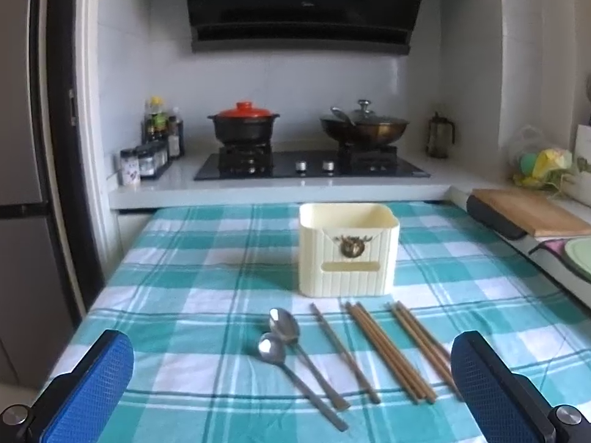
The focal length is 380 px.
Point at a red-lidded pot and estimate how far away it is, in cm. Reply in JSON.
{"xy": [244, 123], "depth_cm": 122.8}
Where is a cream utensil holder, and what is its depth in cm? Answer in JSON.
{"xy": [346, 242], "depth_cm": 59.2}
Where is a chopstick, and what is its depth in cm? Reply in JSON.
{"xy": [326, 327], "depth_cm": 54.8}
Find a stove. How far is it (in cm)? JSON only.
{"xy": [251, 162], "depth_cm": 128.7}
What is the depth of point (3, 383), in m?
1.197
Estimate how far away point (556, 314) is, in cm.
53.5
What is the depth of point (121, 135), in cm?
114.1
